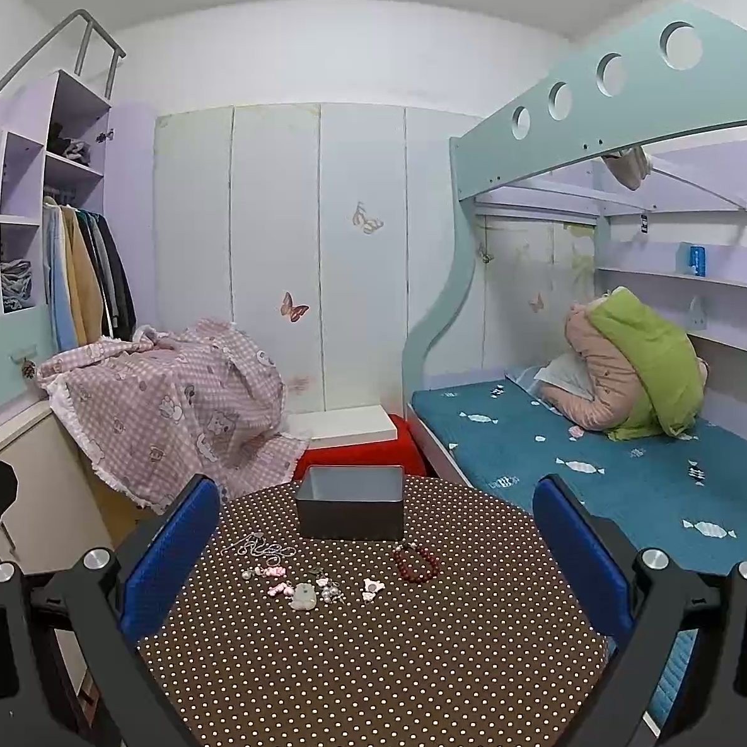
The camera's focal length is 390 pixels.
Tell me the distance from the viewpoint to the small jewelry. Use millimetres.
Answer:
It's roughly 384 millimeters from the lens.
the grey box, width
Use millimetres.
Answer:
My estimate is 142 millimeters.
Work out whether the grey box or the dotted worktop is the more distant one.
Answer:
The grey box, I'd say.
